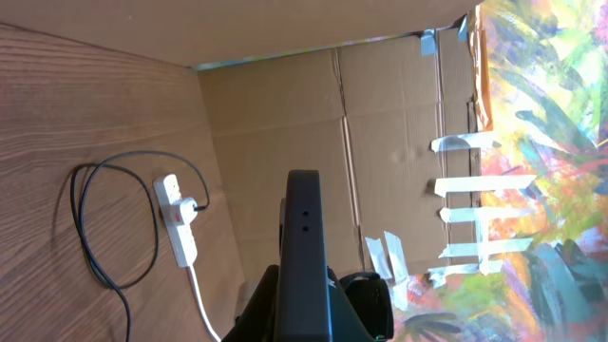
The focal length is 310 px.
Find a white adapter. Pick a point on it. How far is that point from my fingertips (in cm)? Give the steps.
Where the fingertips would meet: pixel (301, 280), depth: about 9.5 cm
White adapter: pixel (178, 207), depth: about 63.8 cm
Forward = object depth - fingertip depth = 63.8 - 9.5 = 54.3 cm
Right of the fingertips: about -26.1 cm
Down from the fingertips: about 4.1 cm
Total distance = sqrt(forward^2 + right^2 + down^2) = sqrt(54.3^2 + (-26.1)^2 + 4.1^2) = 60.4 cm
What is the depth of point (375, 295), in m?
0.294
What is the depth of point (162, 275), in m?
0.616
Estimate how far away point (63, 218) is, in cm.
40.8
